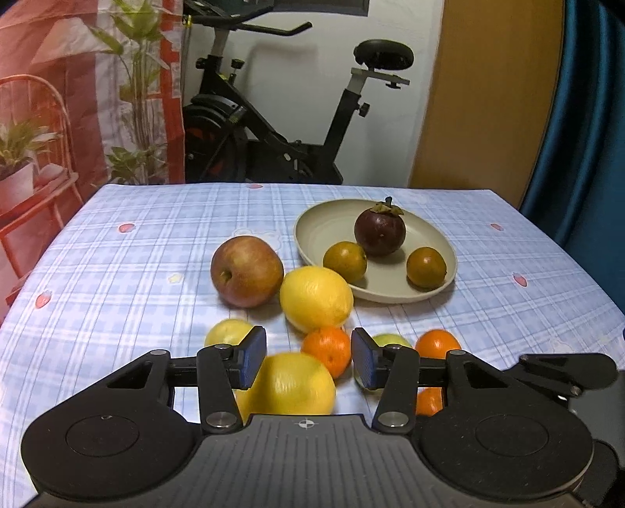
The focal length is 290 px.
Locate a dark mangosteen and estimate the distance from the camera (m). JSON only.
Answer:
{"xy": [380, 231], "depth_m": 0.302}

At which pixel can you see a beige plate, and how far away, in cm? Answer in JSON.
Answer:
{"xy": [313, 229], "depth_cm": 35.7}

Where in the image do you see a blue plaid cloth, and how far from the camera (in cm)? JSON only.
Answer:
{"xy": [117, 274], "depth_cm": 27.8}

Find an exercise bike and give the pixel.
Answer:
[270, 132]

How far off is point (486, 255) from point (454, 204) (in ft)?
0.567

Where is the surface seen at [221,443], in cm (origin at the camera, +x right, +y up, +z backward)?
(-1.8, -3.9, -5.3)

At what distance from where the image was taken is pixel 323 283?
0.225 metres

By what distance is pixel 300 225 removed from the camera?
342 mm

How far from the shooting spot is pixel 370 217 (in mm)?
307

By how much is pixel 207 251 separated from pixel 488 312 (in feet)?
1.083

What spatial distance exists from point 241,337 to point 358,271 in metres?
0.132

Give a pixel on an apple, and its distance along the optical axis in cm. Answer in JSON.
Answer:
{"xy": [247, 270], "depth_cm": 23.3}

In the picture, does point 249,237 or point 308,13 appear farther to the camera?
point 308,13

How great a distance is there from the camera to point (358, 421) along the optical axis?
6.2cm

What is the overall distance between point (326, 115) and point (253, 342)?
1283 mm

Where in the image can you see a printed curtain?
(59, 98)

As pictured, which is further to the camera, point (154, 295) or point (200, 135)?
point (200, 135)

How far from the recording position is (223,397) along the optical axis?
71mm

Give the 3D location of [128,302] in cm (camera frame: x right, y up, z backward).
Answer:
(-17.6, -3.8, -24.9)

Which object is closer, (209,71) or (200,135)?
(209,71)

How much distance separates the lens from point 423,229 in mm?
372

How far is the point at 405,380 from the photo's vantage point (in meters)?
0.078

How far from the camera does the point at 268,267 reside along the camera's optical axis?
241 mm
